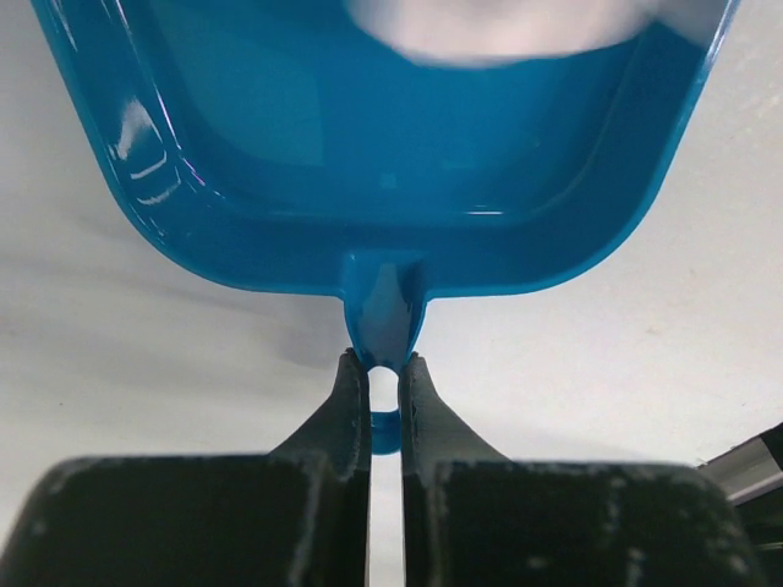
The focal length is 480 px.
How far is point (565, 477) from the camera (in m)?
0.04
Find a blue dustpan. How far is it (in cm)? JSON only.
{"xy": [286, 158], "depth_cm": 12.3}
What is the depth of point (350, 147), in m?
0.12
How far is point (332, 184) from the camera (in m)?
0.13
